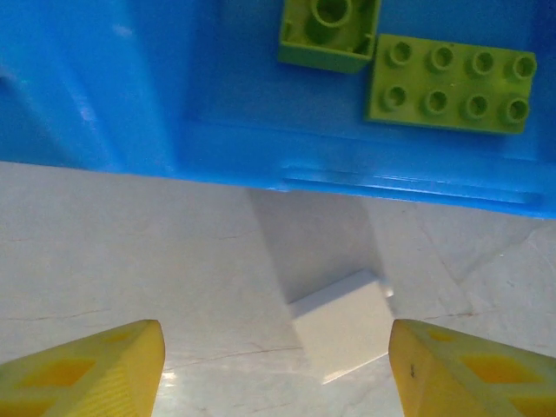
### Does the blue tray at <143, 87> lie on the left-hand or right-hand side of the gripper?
Left for the blue tray at <143, 87>.

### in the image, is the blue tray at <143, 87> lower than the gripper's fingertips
No.

